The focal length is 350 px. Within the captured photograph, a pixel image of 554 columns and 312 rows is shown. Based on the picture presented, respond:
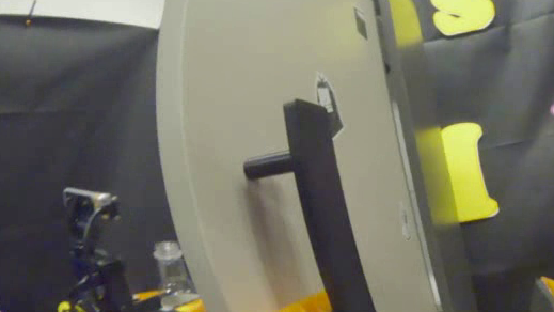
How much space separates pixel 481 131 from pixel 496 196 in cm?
19.1

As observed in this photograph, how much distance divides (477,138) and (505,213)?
0.752 feet

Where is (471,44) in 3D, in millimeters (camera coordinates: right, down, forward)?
(491, -351, 759)

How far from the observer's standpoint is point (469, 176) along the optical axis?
0.742 metres

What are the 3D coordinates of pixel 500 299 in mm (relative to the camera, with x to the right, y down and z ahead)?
(522, 434, 661)

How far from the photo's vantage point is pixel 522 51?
2.189 ft

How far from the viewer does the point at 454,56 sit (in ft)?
2.586

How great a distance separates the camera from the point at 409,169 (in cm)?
37.9

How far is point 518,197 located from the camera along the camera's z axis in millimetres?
656

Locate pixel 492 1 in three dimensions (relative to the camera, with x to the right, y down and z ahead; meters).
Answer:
(0.547, -0.509, 0.723)

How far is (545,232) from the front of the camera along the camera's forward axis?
60.2 centimetres

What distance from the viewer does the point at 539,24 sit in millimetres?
635

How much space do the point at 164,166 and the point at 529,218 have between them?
32.38 inches

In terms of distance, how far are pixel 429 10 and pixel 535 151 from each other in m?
0.559

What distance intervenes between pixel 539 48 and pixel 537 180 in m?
0.400

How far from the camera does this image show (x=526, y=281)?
0.621 meters

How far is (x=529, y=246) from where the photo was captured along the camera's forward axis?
625 millimetres
